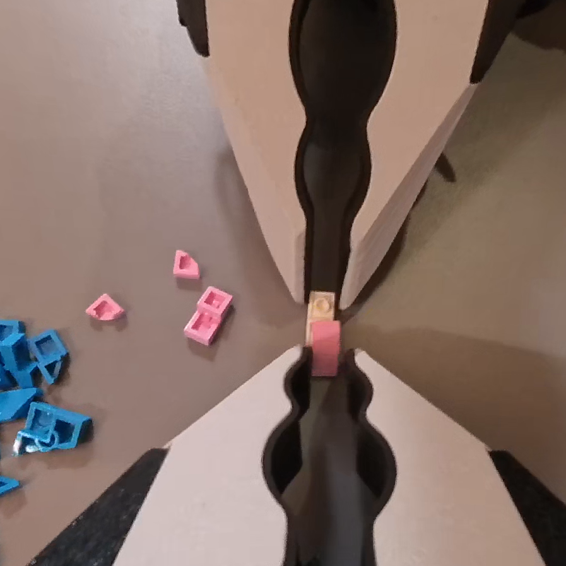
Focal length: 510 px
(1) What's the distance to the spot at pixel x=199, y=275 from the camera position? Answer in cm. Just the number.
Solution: 16.5
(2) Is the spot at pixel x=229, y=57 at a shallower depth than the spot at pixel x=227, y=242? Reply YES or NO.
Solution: YES.
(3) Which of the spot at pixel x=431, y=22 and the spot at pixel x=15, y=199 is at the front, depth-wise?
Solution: spot at pixel x=431, y=22
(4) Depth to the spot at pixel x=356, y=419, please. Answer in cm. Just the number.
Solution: 12.2
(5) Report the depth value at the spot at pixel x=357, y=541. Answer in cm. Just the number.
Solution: 13.1
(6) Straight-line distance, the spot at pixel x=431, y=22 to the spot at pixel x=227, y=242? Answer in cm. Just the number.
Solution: 8.0
